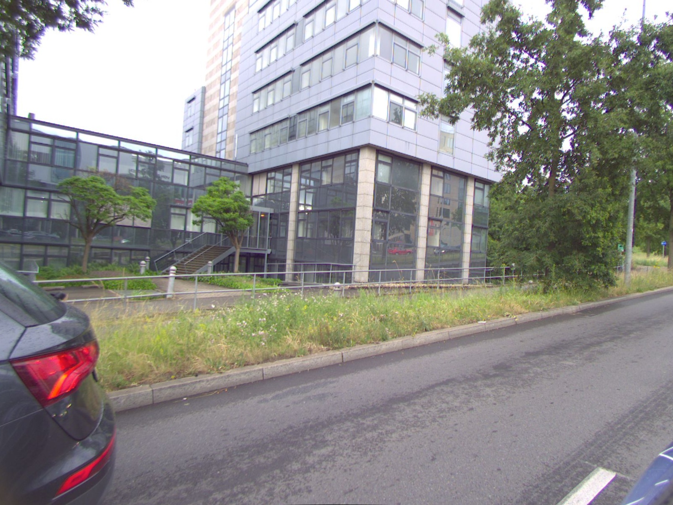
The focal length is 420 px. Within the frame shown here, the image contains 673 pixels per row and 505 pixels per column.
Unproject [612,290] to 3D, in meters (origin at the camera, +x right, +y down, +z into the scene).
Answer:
(8.71, 1.15, 13.18)

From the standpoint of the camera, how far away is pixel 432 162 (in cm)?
2722

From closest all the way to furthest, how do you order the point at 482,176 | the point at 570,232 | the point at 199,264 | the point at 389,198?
the point at 570,232 < the point at 389,198 < the point at 199,264 < the point at 482,176

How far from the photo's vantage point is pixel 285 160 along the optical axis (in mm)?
30388

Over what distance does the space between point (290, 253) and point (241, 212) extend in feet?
14.6

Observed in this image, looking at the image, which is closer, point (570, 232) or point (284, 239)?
point (570, 232)

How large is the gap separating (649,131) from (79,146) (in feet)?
101

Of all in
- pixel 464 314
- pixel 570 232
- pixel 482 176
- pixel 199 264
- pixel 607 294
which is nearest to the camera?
pixel 464 314

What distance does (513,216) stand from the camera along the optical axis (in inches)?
508

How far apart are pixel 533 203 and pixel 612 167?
9.68 feet

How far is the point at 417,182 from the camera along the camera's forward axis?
26.7 m

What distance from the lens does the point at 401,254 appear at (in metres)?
26.1

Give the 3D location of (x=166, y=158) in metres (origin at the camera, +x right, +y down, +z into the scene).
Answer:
(-12.71, -6.78, 31.18)

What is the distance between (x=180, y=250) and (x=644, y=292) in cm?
2871

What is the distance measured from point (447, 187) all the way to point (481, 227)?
5231mm

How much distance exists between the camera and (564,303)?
10703mm

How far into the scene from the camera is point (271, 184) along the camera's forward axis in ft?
111

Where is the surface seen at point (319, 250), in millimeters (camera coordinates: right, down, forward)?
(-1130, -113, 27339)

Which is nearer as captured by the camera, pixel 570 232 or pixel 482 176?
pixel 570 232

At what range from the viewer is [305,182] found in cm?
3138

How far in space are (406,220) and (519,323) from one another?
1800cm

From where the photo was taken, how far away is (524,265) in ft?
42.0

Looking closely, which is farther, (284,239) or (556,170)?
(284,239)
